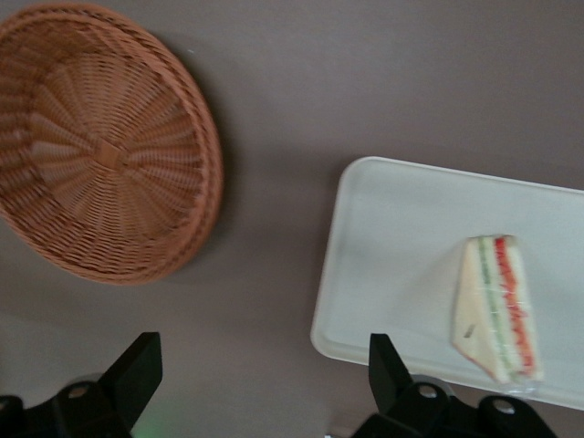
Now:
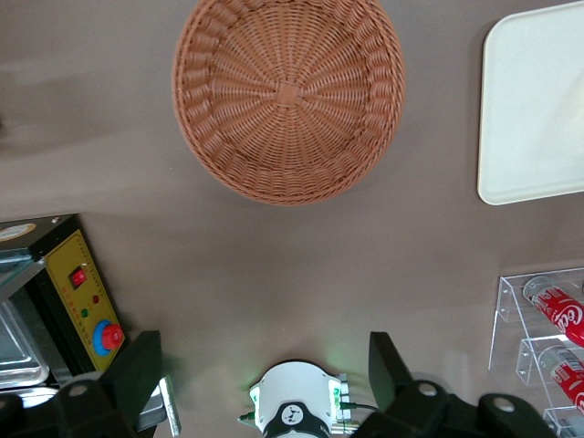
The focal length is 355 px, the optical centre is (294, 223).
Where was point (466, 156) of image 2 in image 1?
[308, 291]
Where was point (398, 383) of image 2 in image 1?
on the gripper
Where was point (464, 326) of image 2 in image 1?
out of view
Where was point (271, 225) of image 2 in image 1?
[83, 285]
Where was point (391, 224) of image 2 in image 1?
[213, 331]
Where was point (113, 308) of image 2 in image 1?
out of view
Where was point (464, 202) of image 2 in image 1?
[298, 339]
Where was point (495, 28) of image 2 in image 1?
[357, 163]
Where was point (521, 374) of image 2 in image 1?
out of view
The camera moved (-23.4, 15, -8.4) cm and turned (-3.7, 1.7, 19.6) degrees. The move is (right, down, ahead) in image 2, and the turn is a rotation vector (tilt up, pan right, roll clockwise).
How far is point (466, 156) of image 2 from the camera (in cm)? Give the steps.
In image 1: (308, 291)
Lens distortion: small
Without the rotation = (308, 291) rotated by (3.7, -1.7, -19.6) degrees = (315, 261)
Disparity in x = 315 - 466 = -151 px
Pixels from centre = 315 - 294 = 21 px
Depth = (focal length * move right - pixels from centre * move ahead) / disparity = (355 * (-23.4) - 21 * (-8.4)) / (-151) = (-8307 - (-176.4)) / (-151) = -8130.6 / (-151) = 53.8 cm
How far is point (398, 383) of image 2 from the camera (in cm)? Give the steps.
In image 1: it moves with the camera, so can't triangulate
Depth ~ 11.2 cm
